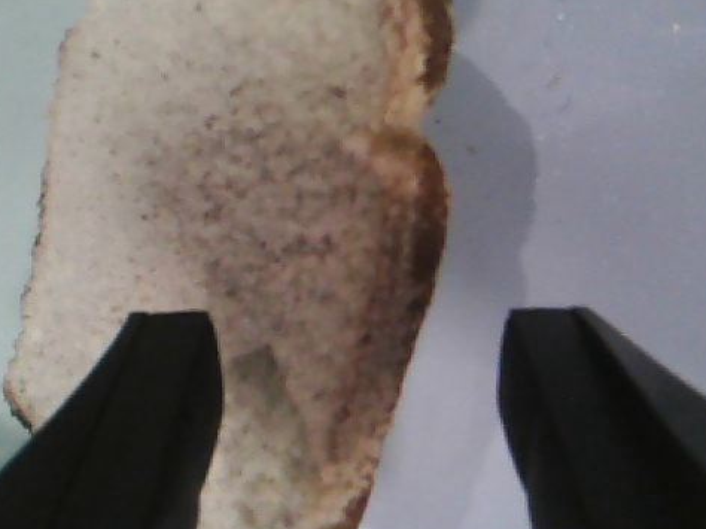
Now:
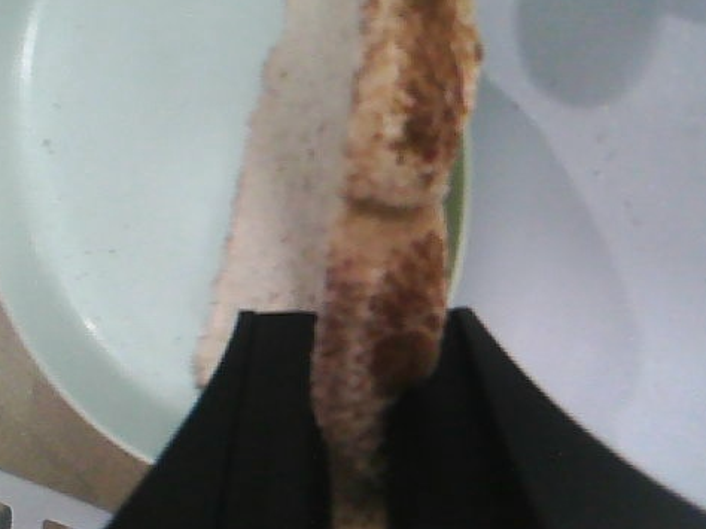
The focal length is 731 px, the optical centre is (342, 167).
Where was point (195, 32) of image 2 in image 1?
[36, 27]
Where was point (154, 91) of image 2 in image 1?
[0, 96]
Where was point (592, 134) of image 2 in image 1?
hidden
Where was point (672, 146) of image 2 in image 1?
[511, 81]
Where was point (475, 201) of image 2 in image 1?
hidden
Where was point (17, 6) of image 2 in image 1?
out of view
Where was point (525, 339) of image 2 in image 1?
hidden
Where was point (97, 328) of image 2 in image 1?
out of view
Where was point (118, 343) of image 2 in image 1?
out of view
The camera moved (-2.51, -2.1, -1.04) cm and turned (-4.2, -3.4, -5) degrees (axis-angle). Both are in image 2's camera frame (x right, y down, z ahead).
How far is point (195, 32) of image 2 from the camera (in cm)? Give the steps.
Match in image 1: (36, 27)
Lens distortion: small
Corrected for the turn = (36, 27) rotated by (4.2, 3.4, 5) degrees = (96, -50)
Shift in x = 96 − 195 = -99 px
Pixels from centre = 96 − 342 = -246 px
Depth = (focal length × move right − pixels from centre × move ahead) ÷ shift = (731 × (-2.51) − (-246) × (-1.04)) ÷ (-99) = (-1834.81 − 255.84) ÷ (-99) = -2090.65 ÷ (-99) = 21.1 cm
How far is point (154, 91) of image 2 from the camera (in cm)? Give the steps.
Match in image 1: (0, 96)
Lens distortion: small
Corrected for the turn = (0, 96) rotated by (4.2, 3.4, 5) degrees = (58, 17)
Shift in x = 58 − 154 = -96 px
Pixels from centre = 58 − 342 = -284 px
Depth = (focal length × move right − pixels from centre × move ahead) ÷ shift = (731 × (-2.51) − (-284) × (-1.04)) ÷ (-96) = (-1834.81 − 295.36) ÷ (-96) = -2130.17 ÷ (-96) = 22.2 cm
